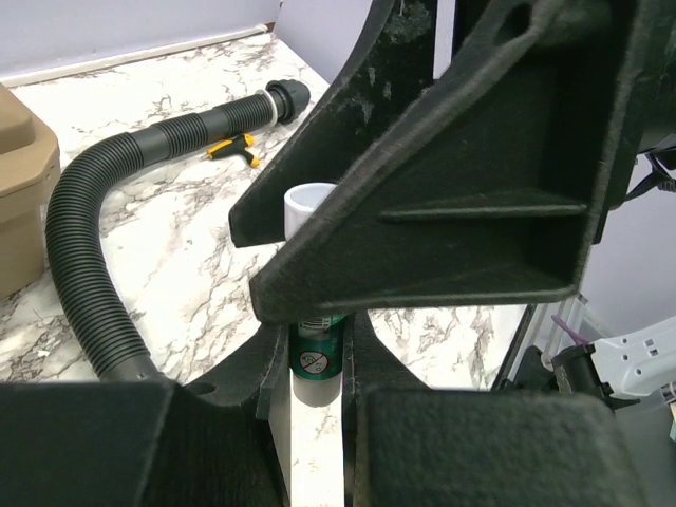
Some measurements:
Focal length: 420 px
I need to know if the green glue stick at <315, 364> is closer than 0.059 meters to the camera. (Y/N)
N

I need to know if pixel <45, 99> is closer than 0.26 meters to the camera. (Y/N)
N

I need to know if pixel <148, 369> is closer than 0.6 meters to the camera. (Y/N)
Y

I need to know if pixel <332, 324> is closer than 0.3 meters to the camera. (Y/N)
Y

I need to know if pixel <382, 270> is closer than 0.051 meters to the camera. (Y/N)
N

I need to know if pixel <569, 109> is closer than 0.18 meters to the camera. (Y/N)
Y

